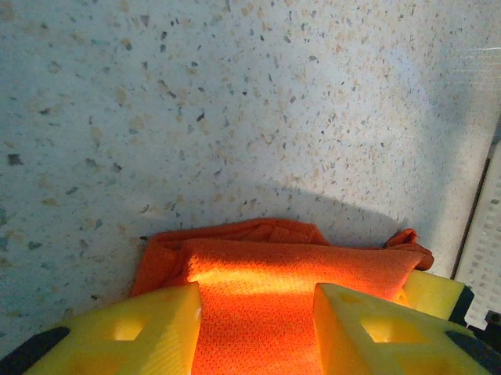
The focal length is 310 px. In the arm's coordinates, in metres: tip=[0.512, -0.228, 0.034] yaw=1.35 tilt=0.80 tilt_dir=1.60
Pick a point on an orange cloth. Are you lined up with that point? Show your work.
Orange cloth: at (259, 281)
Going straight down, the gripper lands at: (241, 290)
Gap right in the image: about 0.006 m
Gap up in the image: about 0.001 m
Image right, in the arm's axes = (cos(yaw), sin(yaw)) = (cos(1.35), sin(1.35)) = (0.219, 0.976)
Image up, in the arm's axes = (-sin(yaw), cos(yaw)) = (-0.976, 0.219)
Move = gap right * image right + gap up * image up = 0.006 * (0.219, 0.976) + 0.001 * (-0.976, 0.219) = (0.000, 0.006) m
New position = tip + move = (0.512, -0.228) + (0.000, 0.006) = (0.512, -0.222) m
Distance to move = sqrt(0.000^2 + 0.006^2) = 0.006 m
Lined up (within 0.02 m)? 0.006 < 0.02, so yes
